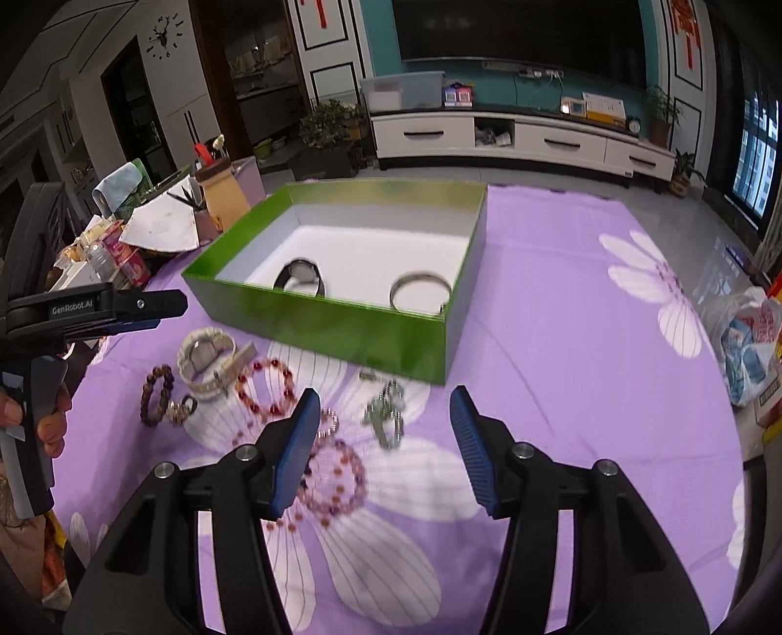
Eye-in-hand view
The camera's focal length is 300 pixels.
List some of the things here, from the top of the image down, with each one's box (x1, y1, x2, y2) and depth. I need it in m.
1. clear plastic storage bin: [361, 71, 445, 113], 1.356 m
2. potted plant: [288, 100, 360, 181], 1.560 m
3. white tv cabinet: [371, 109, 674, 182], 1.543 m
4. green cardboard box: [183, 179, 487, 385], 0.383 m
5. black wristwatch: [274, 259, 325, 297], 0.319 m
6. metal bangle: [389, 271, 453, 315], 0.298 m
7. white strap watch: [177, 327, 257, 400], 0.261 m
8. beaded bracelet: [140, 365, 174, 427], 0.262 m
9. metal bangle: [317, 408, 340, 440], 0.216 m
10. beaded bracelet: [297, 440, 367, 527], 0.186 m

